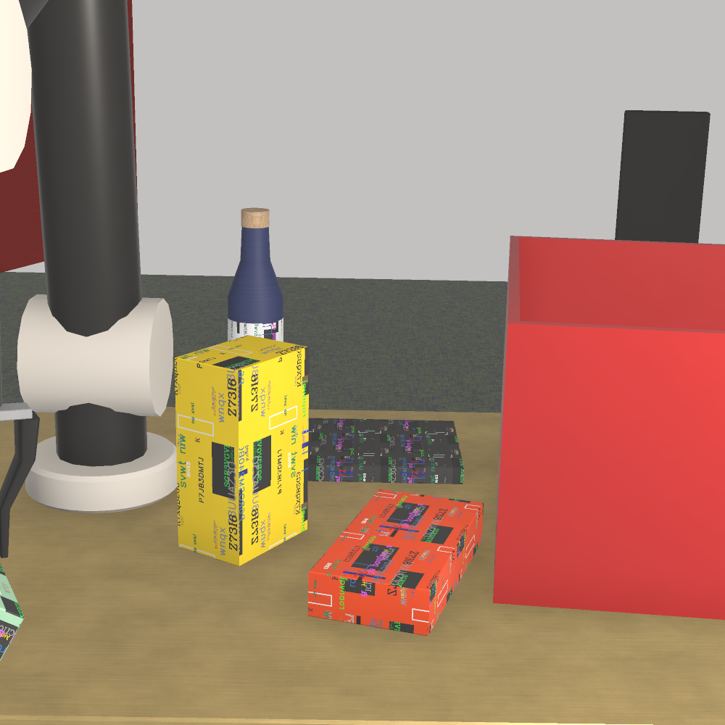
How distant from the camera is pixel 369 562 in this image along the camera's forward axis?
931 millimetres

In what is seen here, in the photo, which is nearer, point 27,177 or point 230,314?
point 230,314

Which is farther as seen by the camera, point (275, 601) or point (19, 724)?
point (275, 601)

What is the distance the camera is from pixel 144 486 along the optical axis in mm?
1113

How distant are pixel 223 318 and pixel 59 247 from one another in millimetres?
3899

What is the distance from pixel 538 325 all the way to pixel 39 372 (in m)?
0.453

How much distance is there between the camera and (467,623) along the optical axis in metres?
0.919

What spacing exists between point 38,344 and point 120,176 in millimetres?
164

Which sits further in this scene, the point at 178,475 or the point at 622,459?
the point at 178,475

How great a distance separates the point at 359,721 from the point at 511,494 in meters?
0.220

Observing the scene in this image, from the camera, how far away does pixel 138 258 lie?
3.624 ft

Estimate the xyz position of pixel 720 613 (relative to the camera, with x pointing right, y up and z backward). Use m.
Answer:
(0.268, -0.188, -0.931)

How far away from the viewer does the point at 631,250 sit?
4.058ft

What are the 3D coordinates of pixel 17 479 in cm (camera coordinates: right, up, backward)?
(-20.4, -6.9, -73.6)

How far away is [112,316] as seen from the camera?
1084mm

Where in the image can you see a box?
[396, 562]

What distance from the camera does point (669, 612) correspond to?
0.936 meters

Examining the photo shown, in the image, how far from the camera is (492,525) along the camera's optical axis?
109.6cm
